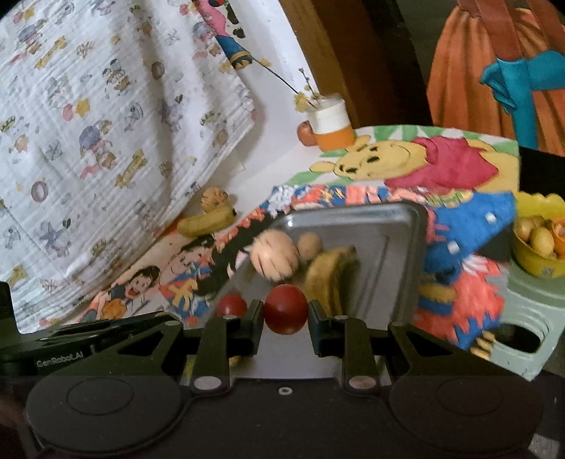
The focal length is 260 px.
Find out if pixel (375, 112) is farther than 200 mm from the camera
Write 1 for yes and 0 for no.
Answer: 1
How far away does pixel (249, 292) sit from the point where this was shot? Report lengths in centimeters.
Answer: It's 28.2 cm away.
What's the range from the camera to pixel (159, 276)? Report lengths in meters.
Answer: That's 0.391 m.
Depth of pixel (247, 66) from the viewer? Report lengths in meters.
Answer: 0.471 m from the camera.
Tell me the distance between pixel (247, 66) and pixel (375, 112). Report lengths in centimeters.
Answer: My estimate is 31.5 cm.
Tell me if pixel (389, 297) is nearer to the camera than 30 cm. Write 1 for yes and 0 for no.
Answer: 1
